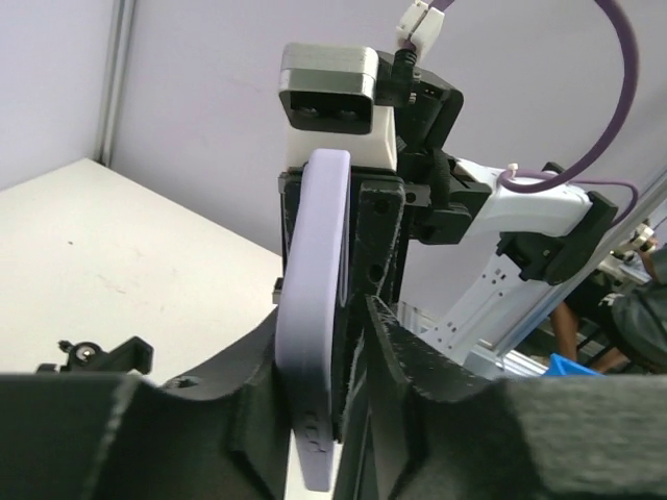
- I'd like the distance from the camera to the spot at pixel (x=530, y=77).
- Its depth is about 27.1 in.
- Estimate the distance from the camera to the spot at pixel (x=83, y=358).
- Maybe 14.0 in.
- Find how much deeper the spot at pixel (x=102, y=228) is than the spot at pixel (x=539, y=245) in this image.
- Depth difference is 9.5 in.
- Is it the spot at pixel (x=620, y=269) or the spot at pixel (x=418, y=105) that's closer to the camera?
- The spot at pixel (x=418, y=105), I think.
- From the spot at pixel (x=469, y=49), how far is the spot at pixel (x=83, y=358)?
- 27.8 in or so.
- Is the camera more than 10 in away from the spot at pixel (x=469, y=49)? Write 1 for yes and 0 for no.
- 1
